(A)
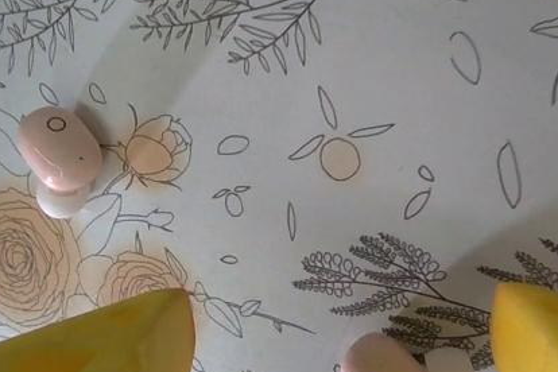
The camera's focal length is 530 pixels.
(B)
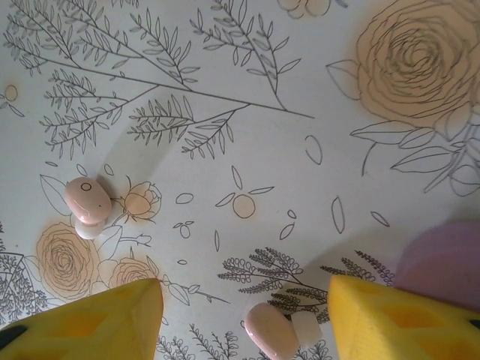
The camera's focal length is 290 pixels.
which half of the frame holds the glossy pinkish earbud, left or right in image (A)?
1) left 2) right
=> 1
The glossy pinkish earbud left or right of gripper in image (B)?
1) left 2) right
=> 1
